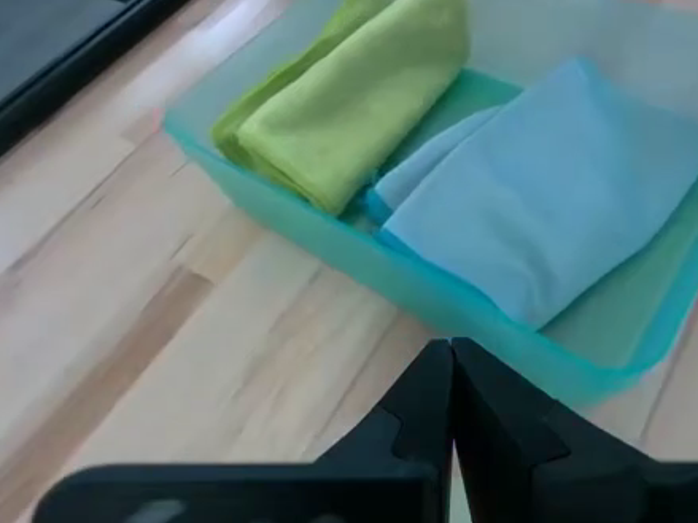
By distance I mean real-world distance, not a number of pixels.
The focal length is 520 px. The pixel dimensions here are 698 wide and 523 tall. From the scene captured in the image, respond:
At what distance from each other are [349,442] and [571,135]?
226 millimetres

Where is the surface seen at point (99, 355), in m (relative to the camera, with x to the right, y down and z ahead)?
(-0.130, 0.049, 0.282)

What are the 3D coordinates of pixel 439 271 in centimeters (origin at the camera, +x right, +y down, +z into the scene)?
(3.8, 0.4, 21.2)

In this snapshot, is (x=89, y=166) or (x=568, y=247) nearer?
(x=568, y=247)

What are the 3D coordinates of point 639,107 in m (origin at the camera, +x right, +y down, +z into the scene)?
(0.160, -0.085, 0.269)

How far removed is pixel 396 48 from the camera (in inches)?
11.05

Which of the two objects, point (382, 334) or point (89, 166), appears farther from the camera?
point (89, 166)

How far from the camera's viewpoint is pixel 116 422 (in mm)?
259

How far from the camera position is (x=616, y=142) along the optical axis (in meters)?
0.25

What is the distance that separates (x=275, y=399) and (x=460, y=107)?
0.21 metres

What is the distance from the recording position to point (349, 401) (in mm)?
236

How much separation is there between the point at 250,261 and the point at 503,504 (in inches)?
9.46

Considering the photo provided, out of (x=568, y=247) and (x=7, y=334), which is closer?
(x=568, y=247)

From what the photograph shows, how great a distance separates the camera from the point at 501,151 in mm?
237

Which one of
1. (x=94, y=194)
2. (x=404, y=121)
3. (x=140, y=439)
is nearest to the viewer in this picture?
(x=140, y=439)

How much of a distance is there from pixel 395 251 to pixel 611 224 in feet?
0.34

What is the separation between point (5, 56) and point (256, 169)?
237.5 centimetres

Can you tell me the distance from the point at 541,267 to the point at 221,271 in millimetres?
172

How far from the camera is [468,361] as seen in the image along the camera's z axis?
9.0 centimetres

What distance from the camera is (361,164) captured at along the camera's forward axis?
0.28m

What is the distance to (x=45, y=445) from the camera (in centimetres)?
26.0

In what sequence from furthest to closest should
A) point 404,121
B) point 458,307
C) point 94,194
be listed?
1. point 94,194
2. point 404,121
3. point 458,307

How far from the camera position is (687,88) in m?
0.29
